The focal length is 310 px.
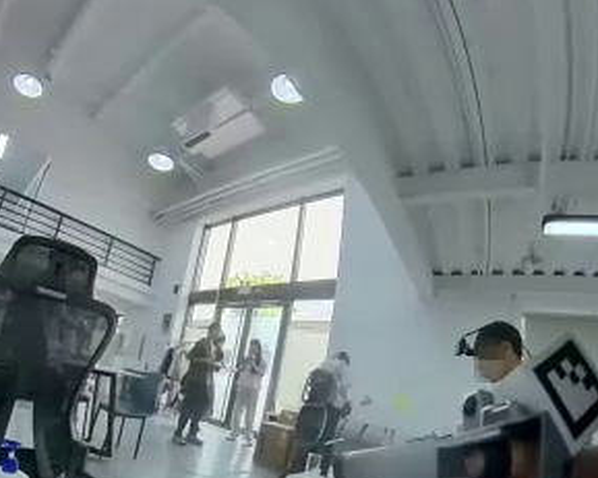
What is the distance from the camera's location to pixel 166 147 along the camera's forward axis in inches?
245.72

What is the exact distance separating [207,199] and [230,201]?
47.8 cm

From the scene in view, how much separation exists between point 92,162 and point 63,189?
0.857 meters

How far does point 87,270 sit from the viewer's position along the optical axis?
86.7 cm

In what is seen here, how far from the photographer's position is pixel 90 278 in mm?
876

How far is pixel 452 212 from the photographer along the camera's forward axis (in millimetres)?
2933

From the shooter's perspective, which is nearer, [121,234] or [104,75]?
[104,75]

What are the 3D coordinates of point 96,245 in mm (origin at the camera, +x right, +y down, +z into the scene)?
(-4012, -95, 5550)

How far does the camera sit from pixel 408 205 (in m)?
2.646

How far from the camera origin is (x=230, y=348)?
17.329 feet

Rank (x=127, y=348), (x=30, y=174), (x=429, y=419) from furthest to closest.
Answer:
1. (x=127, y=348)
2. (x=30, y=174)
3. (x=429, y=419)

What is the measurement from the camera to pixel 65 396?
0.740 meters

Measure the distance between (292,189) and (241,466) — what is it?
4.902 meters

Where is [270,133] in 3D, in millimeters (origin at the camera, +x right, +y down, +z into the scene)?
(-479, -2014, 6229)

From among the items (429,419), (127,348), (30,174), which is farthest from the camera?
(127,348)

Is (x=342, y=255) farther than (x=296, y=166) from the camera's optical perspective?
No

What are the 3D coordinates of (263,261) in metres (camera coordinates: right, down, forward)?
(-0.645, 0.414, 6.007)

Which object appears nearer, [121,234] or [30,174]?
[30,174]

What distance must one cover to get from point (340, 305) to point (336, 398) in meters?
1.688

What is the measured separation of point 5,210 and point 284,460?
5986mm

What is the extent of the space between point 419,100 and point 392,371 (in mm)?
2888

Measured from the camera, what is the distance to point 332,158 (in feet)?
18.479

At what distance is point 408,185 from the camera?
2545 millimetres
